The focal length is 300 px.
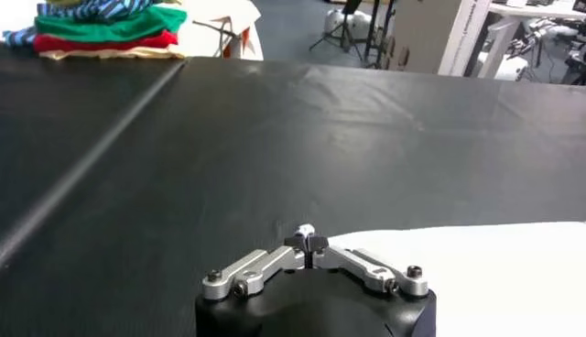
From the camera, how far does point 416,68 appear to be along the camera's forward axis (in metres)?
1.417

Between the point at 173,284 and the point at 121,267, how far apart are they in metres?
0.041

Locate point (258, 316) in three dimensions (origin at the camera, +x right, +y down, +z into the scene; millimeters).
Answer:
(-16, 67, 136)

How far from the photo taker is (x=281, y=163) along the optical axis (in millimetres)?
311

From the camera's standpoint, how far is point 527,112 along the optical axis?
0.443 metres

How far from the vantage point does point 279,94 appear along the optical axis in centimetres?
43.5

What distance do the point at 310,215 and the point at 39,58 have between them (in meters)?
0.535

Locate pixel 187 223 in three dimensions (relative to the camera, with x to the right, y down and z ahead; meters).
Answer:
(-0.085, 0.044, 0.241)

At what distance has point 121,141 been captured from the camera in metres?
0.323

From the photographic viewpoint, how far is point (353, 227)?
25.0 cm

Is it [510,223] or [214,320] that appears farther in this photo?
[510,223]

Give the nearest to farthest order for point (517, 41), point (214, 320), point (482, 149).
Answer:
point (214, 320)
point (482, 149)
point (517, 41)

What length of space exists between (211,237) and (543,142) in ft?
1.371

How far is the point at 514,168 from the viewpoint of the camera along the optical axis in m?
0.332

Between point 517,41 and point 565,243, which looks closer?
point 565,243

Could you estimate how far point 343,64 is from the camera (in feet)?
9.242

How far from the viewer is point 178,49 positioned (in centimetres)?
52.4

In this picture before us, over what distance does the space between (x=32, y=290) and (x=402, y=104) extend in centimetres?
43.9

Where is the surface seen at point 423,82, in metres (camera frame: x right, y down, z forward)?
(0.218, -0.144, 0.501)

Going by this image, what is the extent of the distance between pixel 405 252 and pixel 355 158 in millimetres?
116

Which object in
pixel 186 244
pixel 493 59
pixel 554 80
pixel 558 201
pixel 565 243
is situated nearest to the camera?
pixel 186 244

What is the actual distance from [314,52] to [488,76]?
1943 millimetres

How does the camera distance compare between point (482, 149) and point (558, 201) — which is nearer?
point (558, 201)
